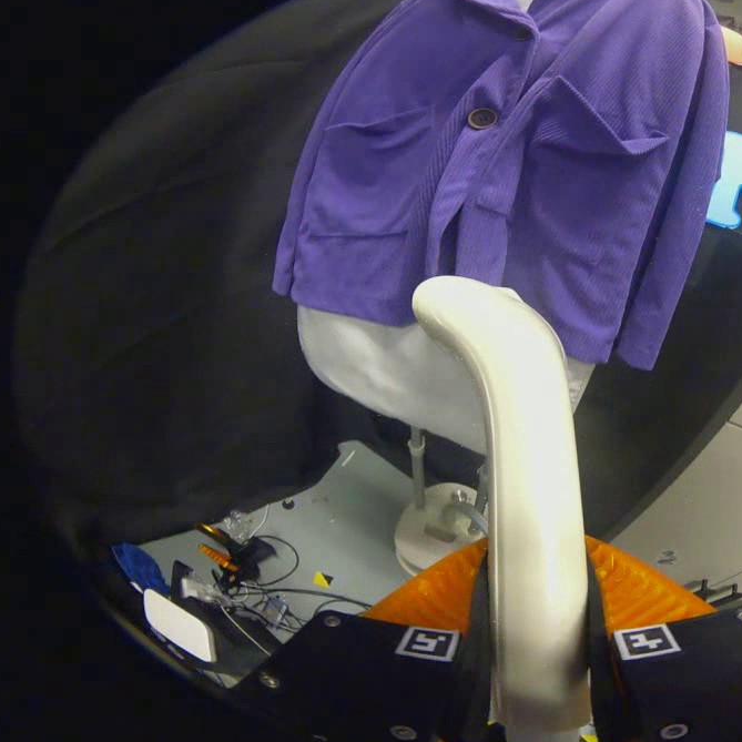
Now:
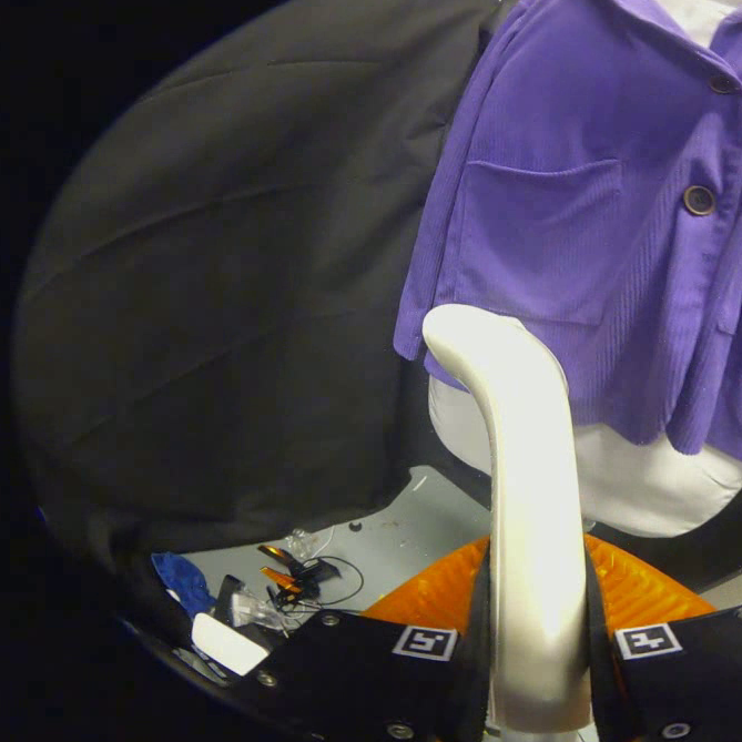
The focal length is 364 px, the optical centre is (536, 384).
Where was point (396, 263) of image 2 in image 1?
hidden
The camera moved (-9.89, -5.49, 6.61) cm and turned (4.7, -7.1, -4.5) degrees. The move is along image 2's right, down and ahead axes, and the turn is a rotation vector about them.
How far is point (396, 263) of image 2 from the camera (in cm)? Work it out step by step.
Match in image 1: hidden, so can't triangulate
Depth ≈ 76.2 cm
